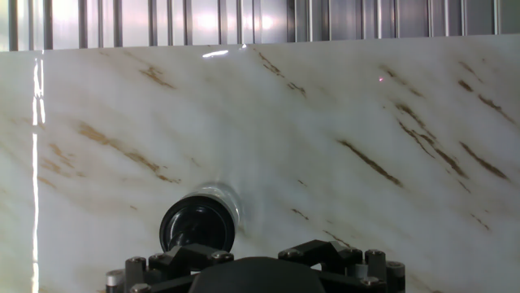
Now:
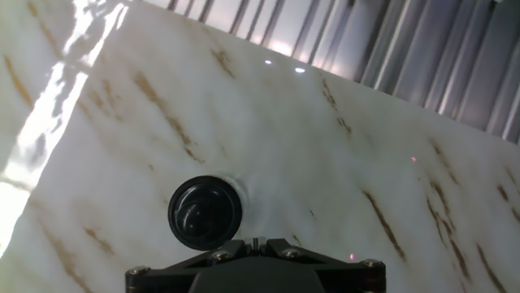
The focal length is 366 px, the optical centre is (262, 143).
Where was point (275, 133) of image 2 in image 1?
[235, 123]
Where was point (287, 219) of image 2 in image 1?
[281, 197]
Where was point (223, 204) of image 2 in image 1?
[210, 218]
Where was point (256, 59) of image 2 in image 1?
[187, 60]
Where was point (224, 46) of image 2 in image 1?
[151, 61]
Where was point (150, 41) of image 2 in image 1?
[77, 88]
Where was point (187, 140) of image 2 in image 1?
[155, 167]
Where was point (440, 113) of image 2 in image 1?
[379, 37]
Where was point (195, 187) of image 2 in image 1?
[179, 213]
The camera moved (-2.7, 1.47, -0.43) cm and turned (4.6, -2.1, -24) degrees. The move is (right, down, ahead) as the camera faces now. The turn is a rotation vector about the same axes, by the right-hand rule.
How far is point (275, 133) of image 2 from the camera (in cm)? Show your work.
Same point in image 1: (235, 123)
Lens distortion: small
With the camera's turn undone = (235, 123) rotated by (-4.6, 2.1, 24) degrees = (252, 145)
Shift in x = 252 − 275 = -23 px
Pixels from centre = 252 − 262 = -10 px
Depth = (focal length × move right − pixels from centre × move ahead) / shift = (366 × (-2.7) − (-10) × (-0.43)) / (-23) = (-988.2 − 4.3) / (-23) = -992.5 / (-23) = 43.2 cm
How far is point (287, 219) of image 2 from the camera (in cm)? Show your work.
Same point in image 1: (281, 197)
Lens distortion: small
With the camera's turn undone = (281, 197) rotated by (-4.6, 2.1, 24) degrees = (264, 233)
Shift in x = 264 − 287 = -23 px
Pixels from centre = 264 − 262 = 2 px
Depth = (focal length × move right − pixels from centre × move ahead) / shift = (366 × (-2.7) − 2 × (-0.43)) / (-23) = (-988.2 − (-0.86)) / (-23) = -987.34 / (-23) = 42.9 cm
